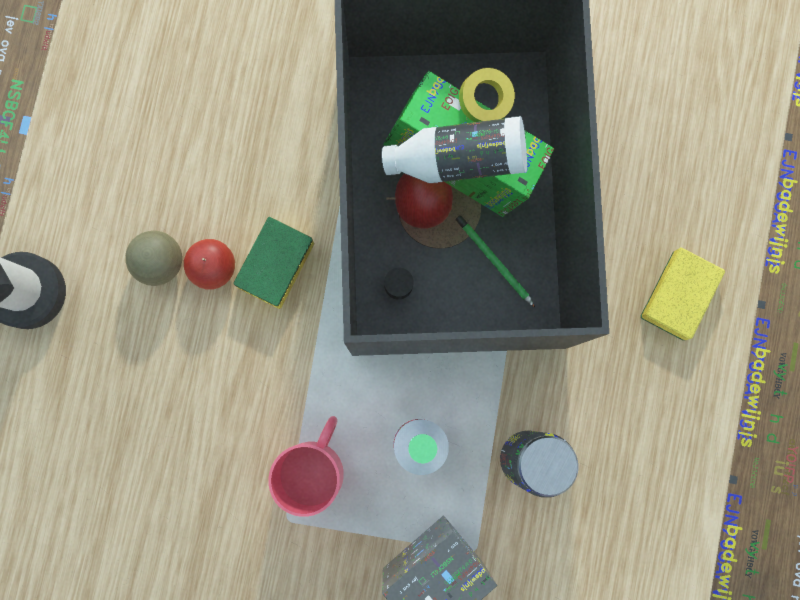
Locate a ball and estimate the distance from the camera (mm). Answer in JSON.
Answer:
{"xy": [153, 258], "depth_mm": 1077}

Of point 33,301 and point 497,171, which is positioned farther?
point 33,301

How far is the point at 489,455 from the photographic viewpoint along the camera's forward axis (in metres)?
1.120

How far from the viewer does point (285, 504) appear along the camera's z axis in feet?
3.412

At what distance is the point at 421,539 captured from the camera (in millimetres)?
1070

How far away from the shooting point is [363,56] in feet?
3.843

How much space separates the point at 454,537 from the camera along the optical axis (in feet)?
3.130

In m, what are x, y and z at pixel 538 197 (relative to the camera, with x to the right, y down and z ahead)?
(0.171, -0.126, 1.154)

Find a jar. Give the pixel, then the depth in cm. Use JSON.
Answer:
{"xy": [539, 463], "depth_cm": 97.3}

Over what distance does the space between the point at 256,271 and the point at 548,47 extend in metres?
0.451

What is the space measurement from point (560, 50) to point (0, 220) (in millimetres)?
1385

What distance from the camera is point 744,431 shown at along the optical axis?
77.26 inches

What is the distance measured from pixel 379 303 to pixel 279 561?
0.327 metres

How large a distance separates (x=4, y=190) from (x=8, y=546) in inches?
43.74

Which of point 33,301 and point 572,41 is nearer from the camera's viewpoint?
point 572,41

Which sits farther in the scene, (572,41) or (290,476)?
(290,476)

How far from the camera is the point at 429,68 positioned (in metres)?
1.172

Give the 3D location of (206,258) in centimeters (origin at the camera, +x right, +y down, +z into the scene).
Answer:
(-22.4, -4.8, 108.7)

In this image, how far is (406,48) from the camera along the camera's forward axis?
3.774 feet
